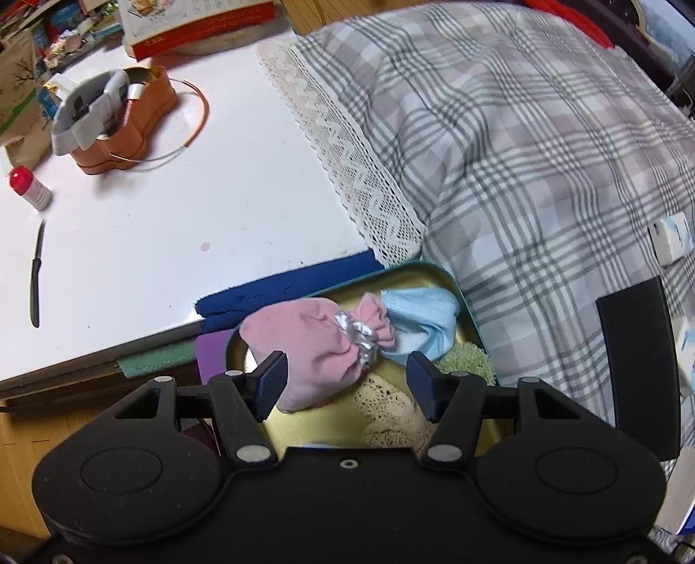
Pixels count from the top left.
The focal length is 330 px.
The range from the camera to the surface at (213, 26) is 36 cm.
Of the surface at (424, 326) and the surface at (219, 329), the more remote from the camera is the surface at (219, 329).
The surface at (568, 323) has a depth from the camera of 21 cm.
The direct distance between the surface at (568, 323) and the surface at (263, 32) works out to 59 cm.
